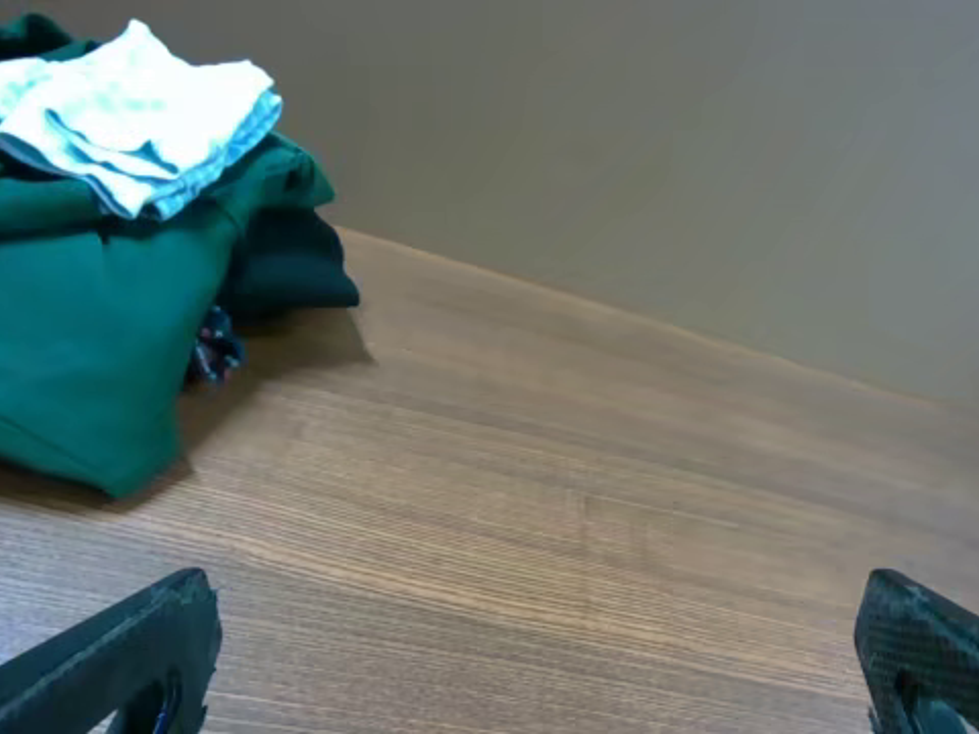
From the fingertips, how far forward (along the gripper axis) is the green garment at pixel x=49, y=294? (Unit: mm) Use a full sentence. The forward distance from the fingertips along the approach axis to the green garment at pixel x=49, y=294 is 198 millimeters.
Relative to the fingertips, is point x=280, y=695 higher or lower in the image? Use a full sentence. In the image, point x=280, y=695 appears lower than the fingertips.
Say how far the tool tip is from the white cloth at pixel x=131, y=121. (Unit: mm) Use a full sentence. The gap from the gripper tips to the white cloth at pixel x=131, y=121 is around 342 millimeters.
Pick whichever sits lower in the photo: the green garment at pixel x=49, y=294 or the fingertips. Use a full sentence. In the photo, the fingertips appear lower than the green garment at pixel x=49, y=294.
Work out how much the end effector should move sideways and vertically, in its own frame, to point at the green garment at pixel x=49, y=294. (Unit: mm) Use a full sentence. Aligning the claw with the green garment at pixel x=49, y=294 in the gripper's own frame takes 214 millimeters left and 24 millimeters down.
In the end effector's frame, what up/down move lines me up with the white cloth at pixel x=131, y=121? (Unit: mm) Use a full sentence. For the arm to point straight at the white cloth at pixel x=131, y=121, its up/down shift in the gripper's frame is 40 millimeters up.
